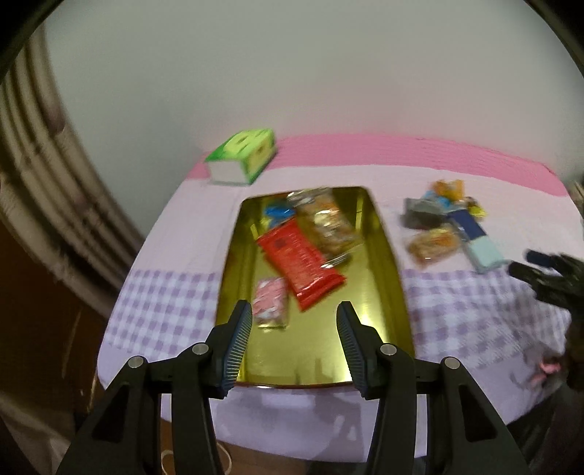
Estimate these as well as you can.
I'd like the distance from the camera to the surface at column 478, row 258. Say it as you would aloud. twenty-three centimetres
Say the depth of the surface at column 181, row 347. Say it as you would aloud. twenty-three centimetres
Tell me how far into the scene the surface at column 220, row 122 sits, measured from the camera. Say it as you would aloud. fifty-one centimetres
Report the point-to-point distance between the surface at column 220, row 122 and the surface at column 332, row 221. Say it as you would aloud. forty-five centimetres
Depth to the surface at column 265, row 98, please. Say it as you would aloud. forty-five centimetres
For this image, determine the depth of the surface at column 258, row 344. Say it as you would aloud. twenty-three centimetres
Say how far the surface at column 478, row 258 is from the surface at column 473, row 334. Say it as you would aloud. eleven centimetres
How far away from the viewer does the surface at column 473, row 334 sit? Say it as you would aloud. eighteen centimetres
